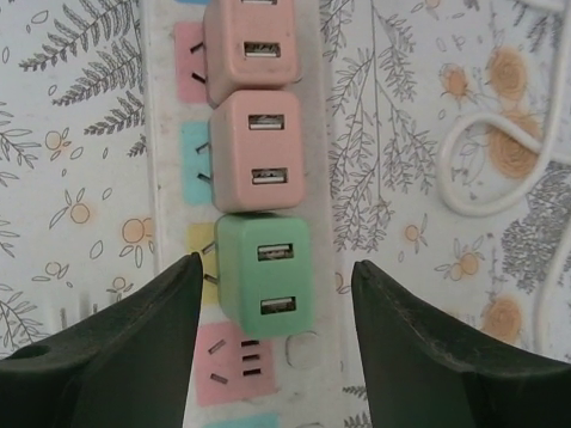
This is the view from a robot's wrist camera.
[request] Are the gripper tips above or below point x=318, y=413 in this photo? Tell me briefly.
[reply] In the photo, the gripper tips are above point x=318, y=413.
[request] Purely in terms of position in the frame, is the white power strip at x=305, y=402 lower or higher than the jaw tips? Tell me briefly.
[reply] In the frame, the white power strip at x=305, y=402 appears lower than the jaw tips.
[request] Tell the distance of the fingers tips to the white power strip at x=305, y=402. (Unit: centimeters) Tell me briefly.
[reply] 8.9 cm.
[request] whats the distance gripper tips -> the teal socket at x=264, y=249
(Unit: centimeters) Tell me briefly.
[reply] That's about 1.0 cm.
